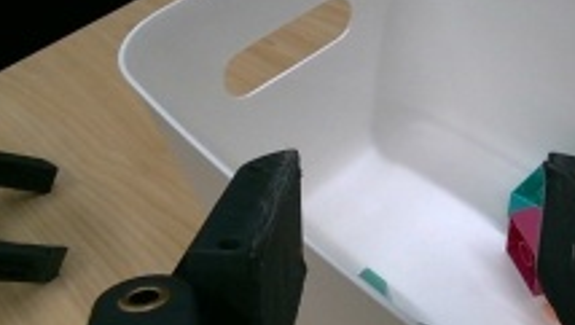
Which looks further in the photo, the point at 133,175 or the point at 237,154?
the point at 133,175

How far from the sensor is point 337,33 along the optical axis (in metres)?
0.483

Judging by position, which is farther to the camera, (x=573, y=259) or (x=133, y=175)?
(x=133, y=175)

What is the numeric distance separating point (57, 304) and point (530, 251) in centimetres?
26.3

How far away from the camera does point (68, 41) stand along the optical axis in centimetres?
56.7

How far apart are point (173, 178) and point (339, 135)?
0.121m

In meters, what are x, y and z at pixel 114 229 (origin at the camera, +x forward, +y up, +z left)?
(0.384, -0.042, 0.106)

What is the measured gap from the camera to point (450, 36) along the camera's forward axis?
323 millimetres

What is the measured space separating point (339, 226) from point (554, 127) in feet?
0.432

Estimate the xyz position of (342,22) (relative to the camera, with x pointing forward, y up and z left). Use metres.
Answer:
(0.491, 0.117, -0.047)

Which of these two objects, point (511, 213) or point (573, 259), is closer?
point (573, 259)

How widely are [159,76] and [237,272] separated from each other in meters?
0.198

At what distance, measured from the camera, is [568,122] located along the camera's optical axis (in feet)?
0.947

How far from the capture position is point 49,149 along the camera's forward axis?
0.459m

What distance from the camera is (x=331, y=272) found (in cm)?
14.9

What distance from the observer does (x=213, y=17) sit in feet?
0.893

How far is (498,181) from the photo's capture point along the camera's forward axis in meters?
0.328

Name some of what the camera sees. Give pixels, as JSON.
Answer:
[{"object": "slot handle", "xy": [286, 41]}]
